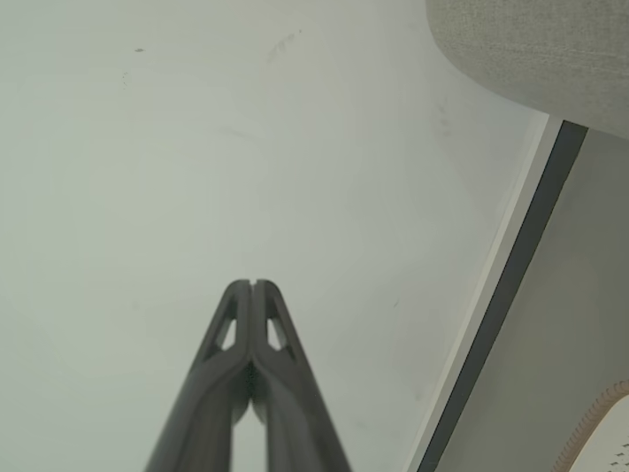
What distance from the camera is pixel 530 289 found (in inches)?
28.52

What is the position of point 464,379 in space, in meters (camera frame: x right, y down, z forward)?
(0.260, 0.252, 0.776)

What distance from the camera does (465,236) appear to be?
66.3 cm

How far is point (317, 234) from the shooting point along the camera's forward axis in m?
0.619

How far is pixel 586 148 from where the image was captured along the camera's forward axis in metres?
0.645

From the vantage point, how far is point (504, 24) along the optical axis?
28.4 centimetres

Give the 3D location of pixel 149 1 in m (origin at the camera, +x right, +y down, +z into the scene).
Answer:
(-0.183, -0.261, 0.471)

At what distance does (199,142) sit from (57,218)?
22.1 centimetres

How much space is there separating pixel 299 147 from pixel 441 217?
0.231 meters

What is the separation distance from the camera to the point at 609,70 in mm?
223

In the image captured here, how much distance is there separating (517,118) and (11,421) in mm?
920

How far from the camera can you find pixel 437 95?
0.572 meters

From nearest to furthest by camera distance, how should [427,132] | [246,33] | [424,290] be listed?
[246,33]
[427,132]
[424,290]

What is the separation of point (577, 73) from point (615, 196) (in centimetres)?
43.0

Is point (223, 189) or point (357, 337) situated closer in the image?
point (223, 189)

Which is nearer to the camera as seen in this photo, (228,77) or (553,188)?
(228,77)

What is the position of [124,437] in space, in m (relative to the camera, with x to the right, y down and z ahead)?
(-0.343, 0.362, 0.714)

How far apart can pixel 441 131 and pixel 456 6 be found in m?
0.267

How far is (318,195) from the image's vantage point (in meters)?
0.597

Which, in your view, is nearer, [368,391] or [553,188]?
[553,188]

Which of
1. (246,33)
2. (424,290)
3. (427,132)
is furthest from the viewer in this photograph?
(424,290)

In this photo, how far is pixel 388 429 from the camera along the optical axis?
2.633 feet

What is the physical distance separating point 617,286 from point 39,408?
0.885 meters
